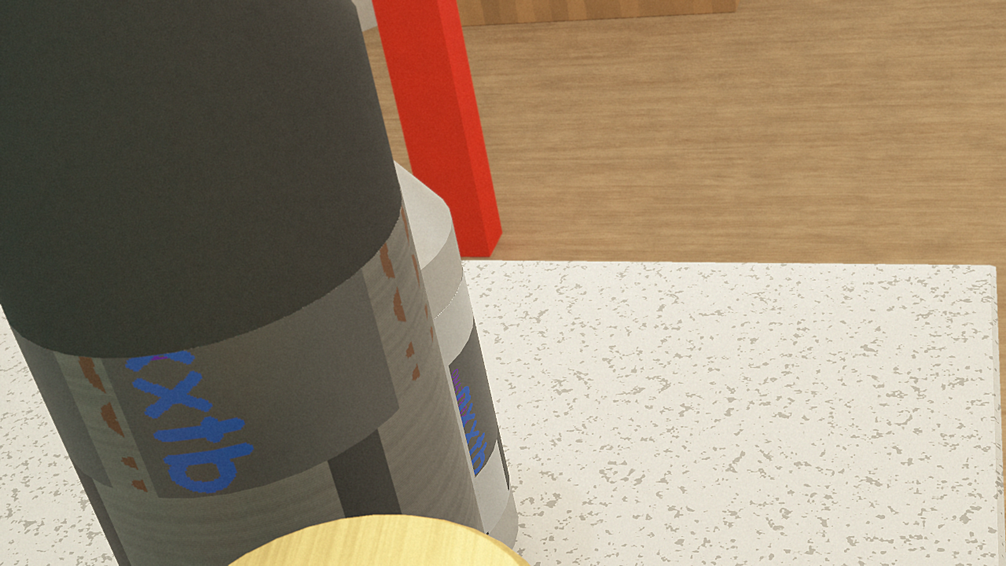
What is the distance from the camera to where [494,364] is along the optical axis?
454mm

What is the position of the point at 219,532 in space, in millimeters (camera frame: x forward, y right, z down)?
(237, -51, 45)

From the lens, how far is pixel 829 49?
261.1cm

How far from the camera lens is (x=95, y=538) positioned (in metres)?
0.41

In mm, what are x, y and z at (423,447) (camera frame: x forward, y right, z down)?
(253, -15, 32)

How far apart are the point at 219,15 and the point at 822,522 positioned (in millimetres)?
238

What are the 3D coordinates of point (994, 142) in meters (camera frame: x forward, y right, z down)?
(2.200, 0.823, -0.235)

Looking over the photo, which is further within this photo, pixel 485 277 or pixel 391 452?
pixel 485 277

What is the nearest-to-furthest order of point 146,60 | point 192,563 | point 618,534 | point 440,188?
point 146,60 → point 192,563 → point 618,534 → point 440,188

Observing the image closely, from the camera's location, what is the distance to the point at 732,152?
232.5cm

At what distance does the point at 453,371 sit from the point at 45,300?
136 mm

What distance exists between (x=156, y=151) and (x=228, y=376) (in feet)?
0.14

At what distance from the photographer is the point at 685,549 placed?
1.200 ft

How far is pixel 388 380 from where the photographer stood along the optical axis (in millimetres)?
240

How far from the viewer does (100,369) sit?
0.22 meters

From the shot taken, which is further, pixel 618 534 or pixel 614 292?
pixel 614 292

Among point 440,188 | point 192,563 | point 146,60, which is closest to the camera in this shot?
point 146,60

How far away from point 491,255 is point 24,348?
1.94 meters

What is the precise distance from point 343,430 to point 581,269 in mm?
269

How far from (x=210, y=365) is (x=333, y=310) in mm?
22

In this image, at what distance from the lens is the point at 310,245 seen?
0.711 ft

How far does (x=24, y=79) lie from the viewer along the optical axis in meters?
0.20
